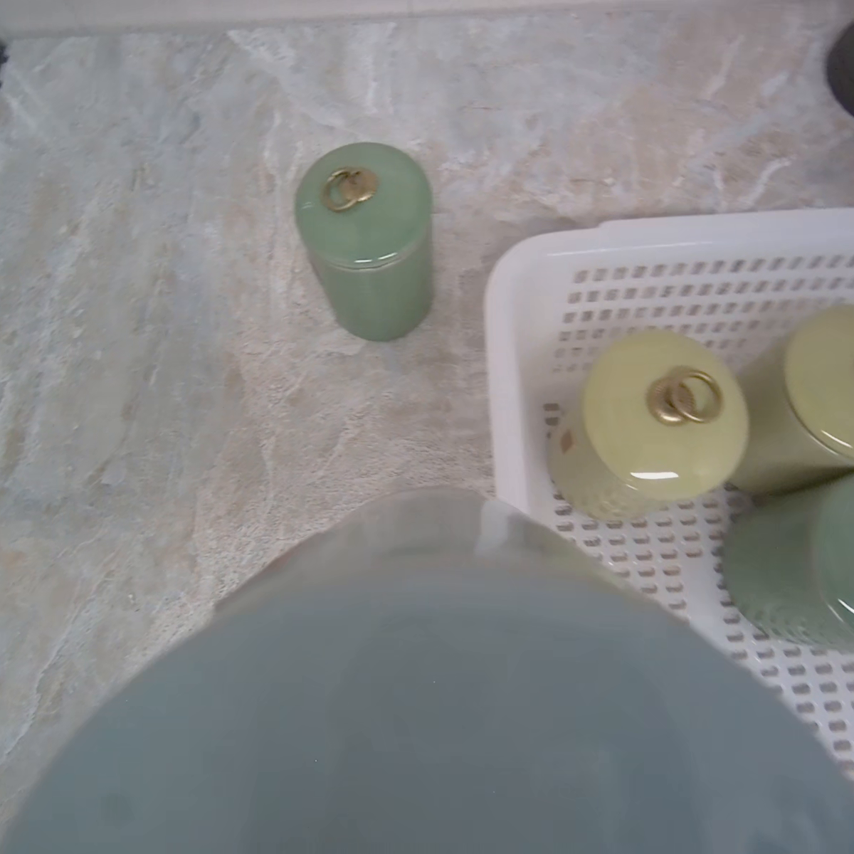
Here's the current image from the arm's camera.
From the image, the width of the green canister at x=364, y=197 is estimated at 0.070 m.
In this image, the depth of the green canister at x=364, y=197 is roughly 0.259 m.
